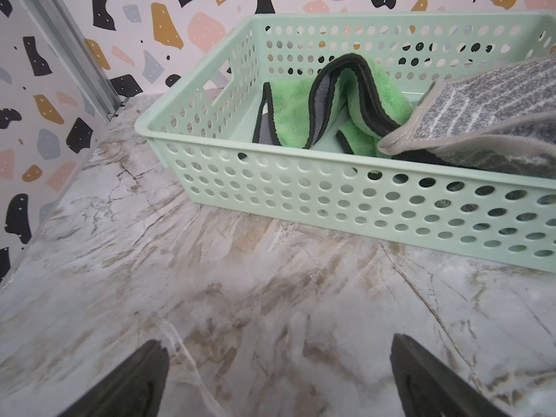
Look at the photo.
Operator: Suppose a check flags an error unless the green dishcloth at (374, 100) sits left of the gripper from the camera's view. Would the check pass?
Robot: no
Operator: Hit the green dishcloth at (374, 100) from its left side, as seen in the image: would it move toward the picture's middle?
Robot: no
